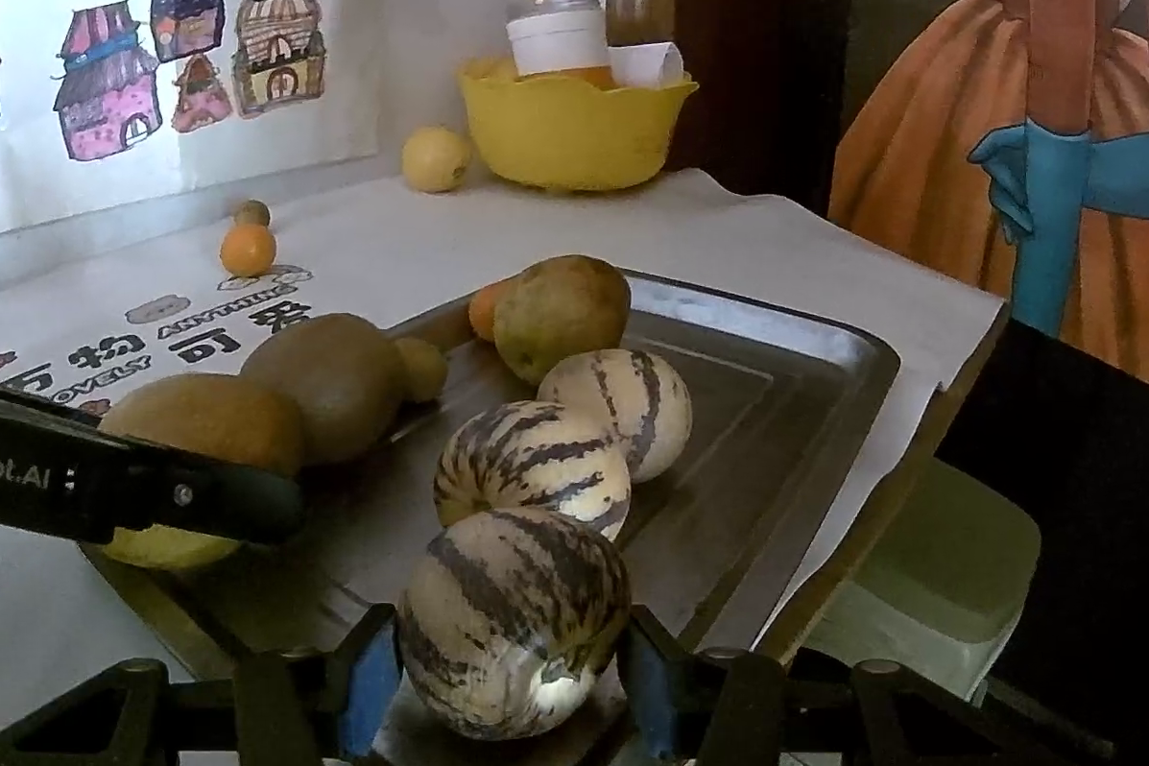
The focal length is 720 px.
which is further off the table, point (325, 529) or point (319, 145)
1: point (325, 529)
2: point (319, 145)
2
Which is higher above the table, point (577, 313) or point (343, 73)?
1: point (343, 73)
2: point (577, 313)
1
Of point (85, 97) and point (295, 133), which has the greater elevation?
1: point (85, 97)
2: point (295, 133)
1
